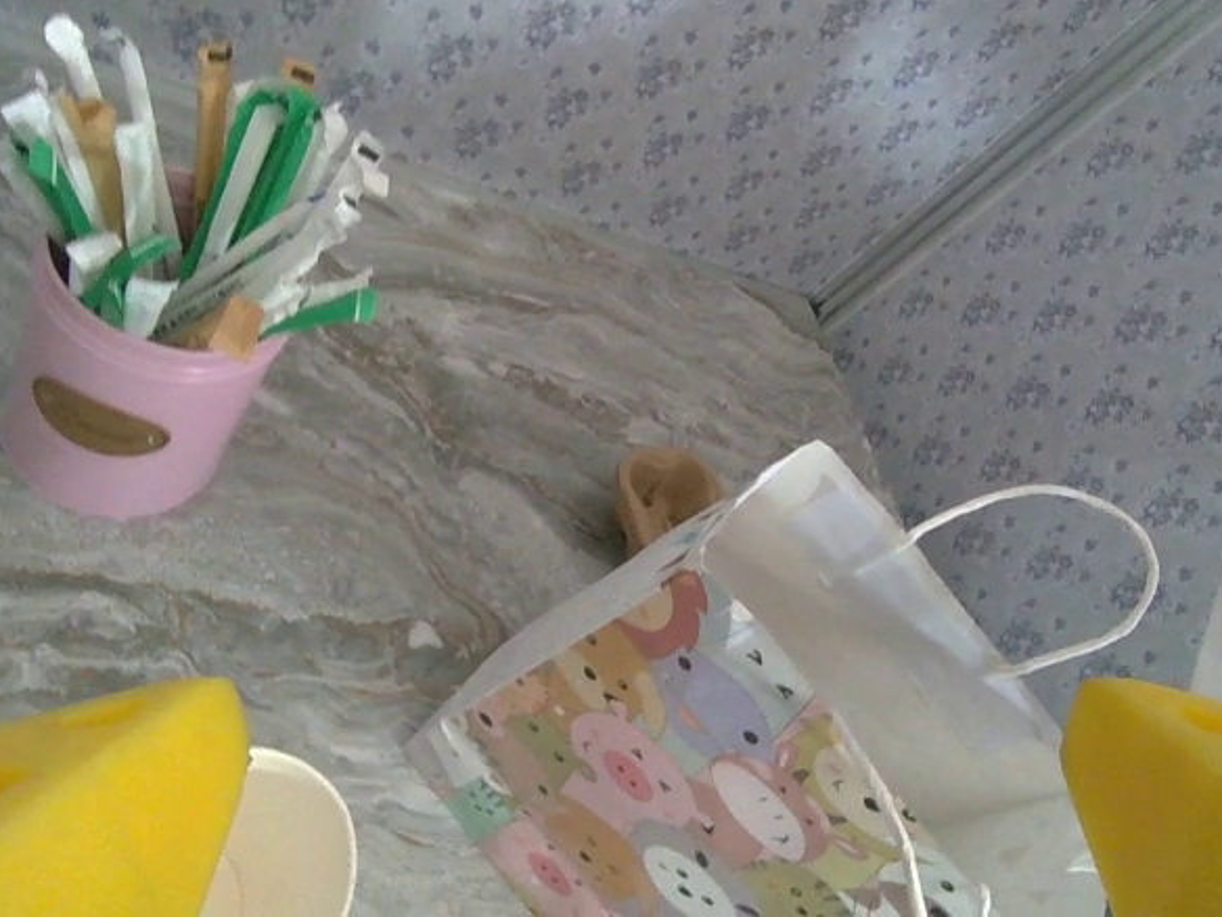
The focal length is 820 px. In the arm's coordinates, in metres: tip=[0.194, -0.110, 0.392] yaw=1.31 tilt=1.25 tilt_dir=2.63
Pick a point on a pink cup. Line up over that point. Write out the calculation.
Pink cup: pixel (118, 426)
Going straight down, the gripper lands: below the image
Offset right in the image ≈ -0.087 m
Offset up in the image ≈ 0.199 m
Image right, in the arm's axes = (cos(yaw), sin(yaw)) = (cos(1.31), sin(1.31)) = (0.258, 0.966)
Image up, in the arm's axes = (-sin(yaw), cos(yaw)) = (-0.966, 0.258)
Move = offset right × image right + offset up × image up = -0.087 × (0.258, 0.966) + 0.199 × (-0.966, 0.258) = (-0.215, -0.033) m
New position = tip + move = (0.194, -0.110) + (-0.215, -0.033) = (-0.021, -0.143) m
Distance to move = √((-0.215)² + (-0.033)²) = 0.218 m
Lined up to begin with (within 0.02 m)? 0.218 ≥ 0.02, so no
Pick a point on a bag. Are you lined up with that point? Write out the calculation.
Bag: pixel (689, 740)
Going straight down, the gripper lands: below the image
Offset right in the image ≈ 0.147 m
Offset up in the image ≈ 0.081 m
Image right, in the arm's axes = (cos(yaw), sin(yaw)) = (cos(1.31), sin(1.31)) = (0.258, 0.966)
Image up, in the arm's axes = (-sin(yaw), cos(yaw)) = (-0.966, 0.258)
Move = offset right × image right + offset up × image up = 0.147 × (0.258, 0.966) + 0.081 × (-0.966, 0.258) = (-0.040, 0.163) m
New position = tip + move = (0.194, -0.110) + (-0.040, 0.163) = (0.154, 0.053) m
Distance to move = √((-0.040)² + 0.163²) = 0.168 m
Lined up (within 0.02 m)? 0.168 ≥ 0.02, so no
